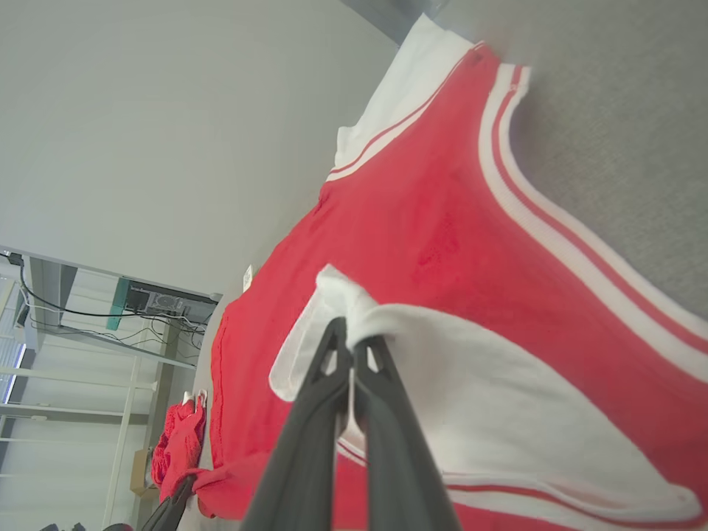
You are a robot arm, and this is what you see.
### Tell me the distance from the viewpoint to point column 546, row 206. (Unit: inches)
6.4 inches

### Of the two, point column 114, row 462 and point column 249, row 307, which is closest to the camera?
Point column 249, row 307

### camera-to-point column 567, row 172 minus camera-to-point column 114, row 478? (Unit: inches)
-71.1 inches

